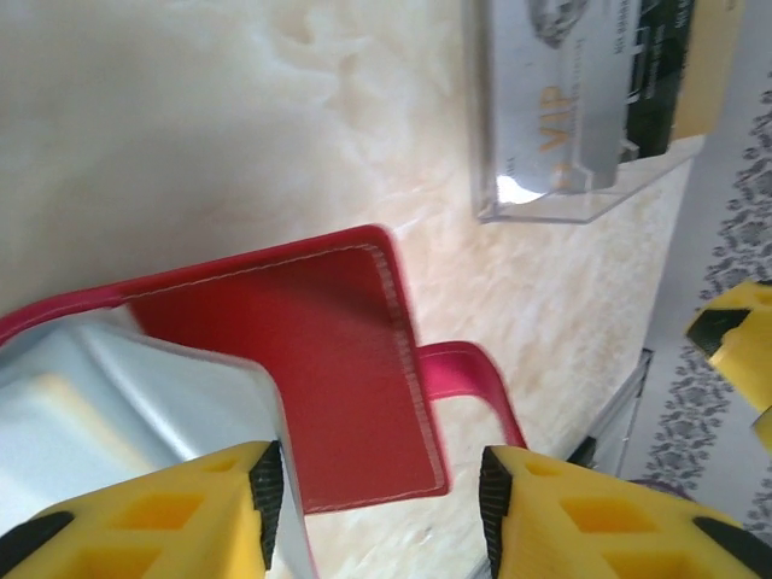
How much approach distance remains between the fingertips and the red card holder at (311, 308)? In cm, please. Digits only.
2.2
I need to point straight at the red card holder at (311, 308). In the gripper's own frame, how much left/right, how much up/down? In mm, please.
left 15, up 24
